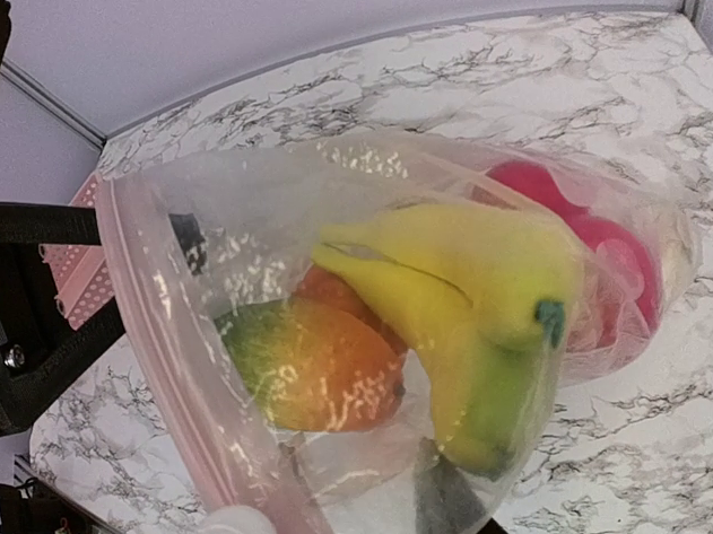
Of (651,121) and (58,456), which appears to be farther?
(58,456)

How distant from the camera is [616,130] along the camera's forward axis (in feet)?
1.083

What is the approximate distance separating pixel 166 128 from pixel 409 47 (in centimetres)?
44.9

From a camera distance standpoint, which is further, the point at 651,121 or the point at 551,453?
the point at 651,121

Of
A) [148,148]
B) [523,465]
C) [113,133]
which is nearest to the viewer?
[523,465]

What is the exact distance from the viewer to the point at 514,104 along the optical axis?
15.13 inches

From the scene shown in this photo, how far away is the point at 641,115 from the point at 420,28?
32.1cm

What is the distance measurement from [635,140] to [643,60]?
0.461ft

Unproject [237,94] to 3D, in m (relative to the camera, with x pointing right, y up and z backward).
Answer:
(-0.192, 0.281, -0.572)

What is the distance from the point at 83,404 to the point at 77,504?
161 millimetres

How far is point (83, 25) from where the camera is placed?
1.551 ft

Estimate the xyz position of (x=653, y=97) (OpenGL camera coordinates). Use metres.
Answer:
(0.339, 0.191, -0.324)

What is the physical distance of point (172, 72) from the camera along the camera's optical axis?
0.605 metres

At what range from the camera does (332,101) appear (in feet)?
1.584

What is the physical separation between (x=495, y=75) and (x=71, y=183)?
34.34 inches

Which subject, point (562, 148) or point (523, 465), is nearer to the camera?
point (523, 465)

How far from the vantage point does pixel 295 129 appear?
0.487m

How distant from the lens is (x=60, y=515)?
38.0cm

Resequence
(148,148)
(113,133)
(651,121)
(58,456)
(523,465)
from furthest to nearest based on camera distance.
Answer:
(113,133), (148,148), (58,456), (651,121), (523,465)

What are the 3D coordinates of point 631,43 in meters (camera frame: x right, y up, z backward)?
(0.355, 0.285, -0.356)

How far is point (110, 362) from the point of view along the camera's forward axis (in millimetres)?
466

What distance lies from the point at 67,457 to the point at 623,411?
0.719 meters

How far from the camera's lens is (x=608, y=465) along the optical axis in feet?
0.783
